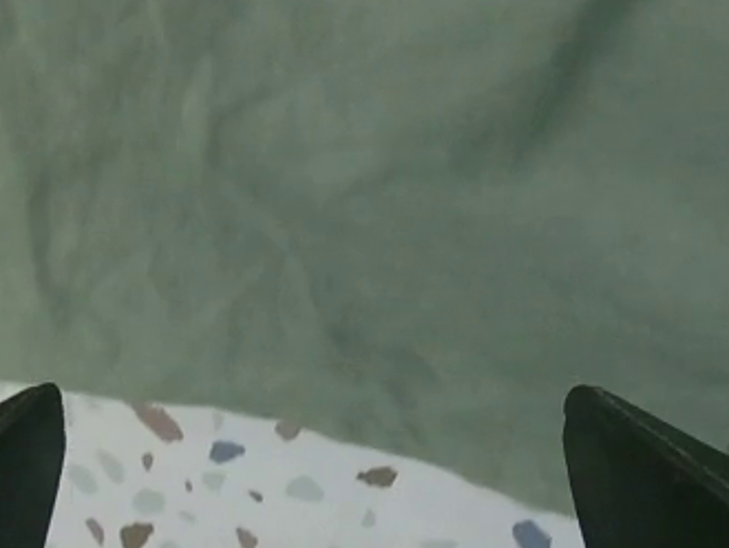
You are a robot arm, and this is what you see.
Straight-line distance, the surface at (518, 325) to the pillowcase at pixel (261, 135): 10.6cm.
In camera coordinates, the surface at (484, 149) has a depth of 27.9cm.
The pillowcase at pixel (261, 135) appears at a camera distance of 26.2cm.
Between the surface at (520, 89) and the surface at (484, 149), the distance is 2.1cm.
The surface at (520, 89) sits 27.1cm from the camera.
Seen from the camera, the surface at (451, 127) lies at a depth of 27.9cm.
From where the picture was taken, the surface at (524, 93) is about 27.1cm away.
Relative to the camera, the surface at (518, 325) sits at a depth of 29.3cm.
